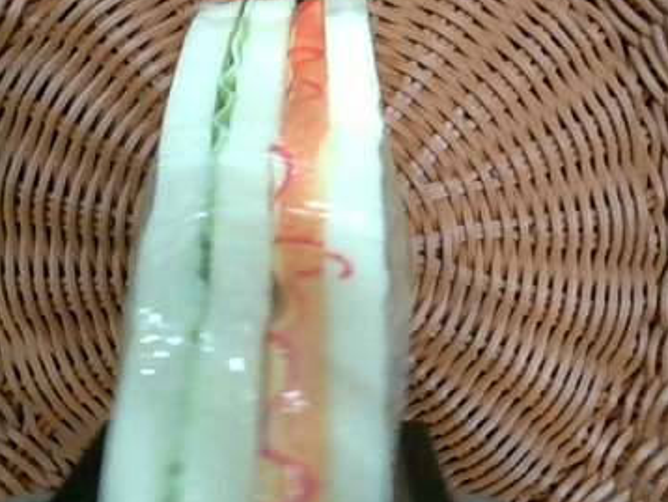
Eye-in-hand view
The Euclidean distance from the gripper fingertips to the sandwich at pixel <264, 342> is 4.9 cm.
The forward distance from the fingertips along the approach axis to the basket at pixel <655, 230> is 6.6 cm.
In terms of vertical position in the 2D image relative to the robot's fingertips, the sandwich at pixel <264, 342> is further up.
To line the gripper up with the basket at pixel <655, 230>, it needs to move 11.5 cm to the right.
